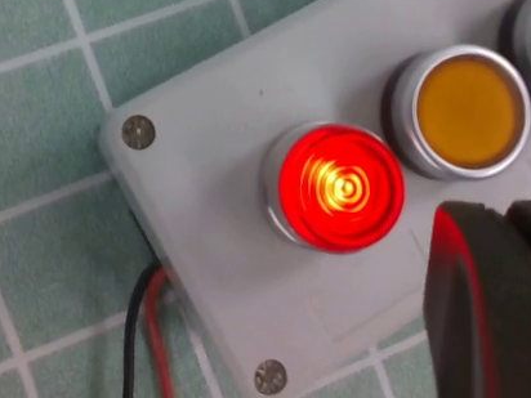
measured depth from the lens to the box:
164 millimetres
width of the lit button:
26 millimetres
